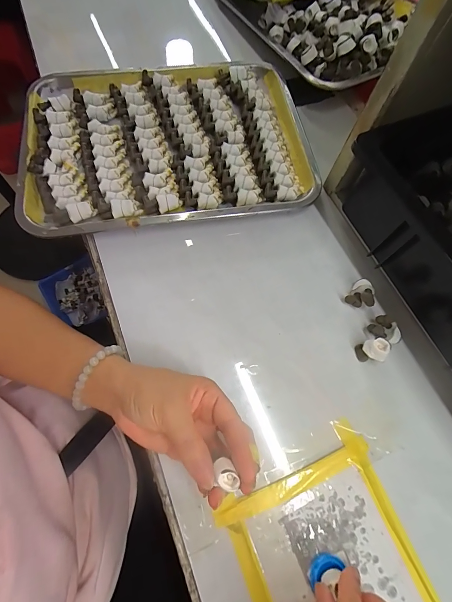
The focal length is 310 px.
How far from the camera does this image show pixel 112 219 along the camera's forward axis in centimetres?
32.4

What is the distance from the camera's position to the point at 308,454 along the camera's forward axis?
282 millimetres

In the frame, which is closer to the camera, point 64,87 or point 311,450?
point 311,450

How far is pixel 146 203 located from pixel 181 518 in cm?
29.8

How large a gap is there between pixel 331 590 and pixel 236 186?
363 millimetres

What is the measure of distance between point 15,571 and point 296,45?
0.631 m

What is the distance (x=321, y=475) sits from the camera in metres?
0.276

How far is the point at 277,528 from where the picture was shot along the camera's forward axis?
261 mm

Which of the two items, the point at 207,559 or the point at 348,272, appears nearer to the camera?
the point at 207,559

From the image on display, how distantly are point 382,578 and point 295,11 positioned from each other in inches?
27.13

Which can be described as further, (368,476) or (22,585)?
(368,476)

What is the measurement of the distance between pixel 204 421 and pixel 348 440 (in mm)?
134

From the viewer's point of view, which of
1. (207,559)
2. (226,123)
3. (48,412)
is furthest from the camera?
(226,123)

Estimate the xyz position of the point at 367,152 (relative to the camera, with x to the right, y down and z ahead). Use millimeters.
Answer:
(146, -155, 312)

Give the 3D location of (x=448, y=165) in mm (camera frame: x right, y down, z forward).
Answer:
(250, -155, 344)

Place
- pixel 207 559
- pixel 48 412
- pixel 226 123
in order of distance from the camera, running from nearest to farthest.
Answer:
pixel 207 559, pixel 48 412, pixel 226 123

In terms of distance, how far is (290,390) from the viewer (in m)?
0.301

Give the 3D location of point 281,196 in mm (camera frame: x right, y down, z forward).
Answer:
(65, -124, 353)

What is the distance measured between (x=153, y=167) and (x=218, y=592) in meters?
0.398

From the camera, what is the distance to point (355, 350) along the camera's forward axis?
316 millimetres

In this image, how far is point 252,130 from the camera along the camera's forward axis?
1.234ft

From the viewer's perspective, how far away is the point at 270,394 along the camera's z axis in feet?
0.978

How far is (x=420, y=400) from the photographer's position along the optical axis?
0.309 m
